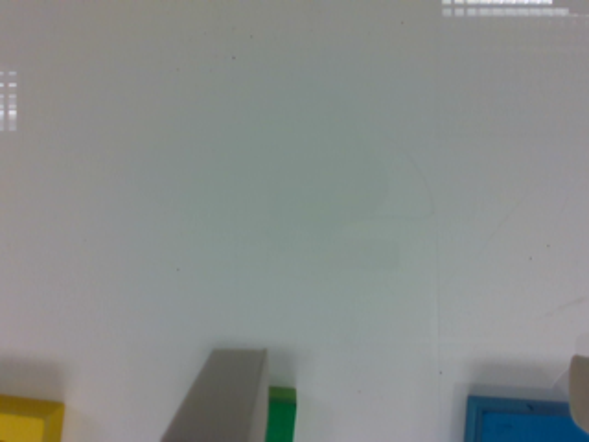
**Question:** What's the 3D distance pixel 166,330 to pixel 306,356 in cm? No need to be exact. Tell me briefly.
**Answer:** That's roughly 9 centimeters.

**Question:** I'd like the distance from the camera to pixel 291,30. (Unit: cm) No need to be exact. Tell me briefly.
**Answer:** That's 36 centimeters.

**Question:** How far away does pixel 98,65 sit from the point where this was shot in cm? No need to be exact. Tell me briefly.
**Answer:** About 36 centimeters from the camera.

